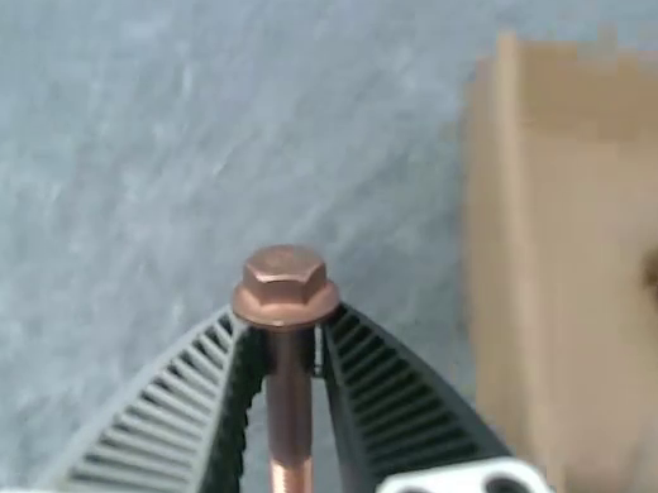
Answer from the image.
The distance from the camera to the cardboard box located at 587,257 is 184 millimeters.
In this image, the depth of the copper hex-head bolt located at 286,297 is roughly 106 millimeters.
In terms of distance to the camera, between point 124,19 and point 563,271 the larger belongs to point 124,19.
The camera is separated from point 435,274 by 179 millimeters.
